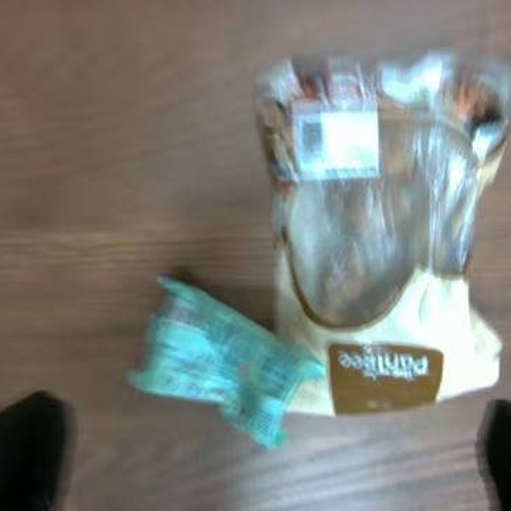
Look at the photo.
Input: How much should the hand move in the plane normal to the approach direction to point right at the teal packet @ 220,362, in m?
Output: Move 0.033 meters to the left and 0.122 meters down.
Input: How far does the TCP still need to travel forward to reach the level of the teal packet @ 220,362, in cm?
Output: 16.8 centimeters or so.
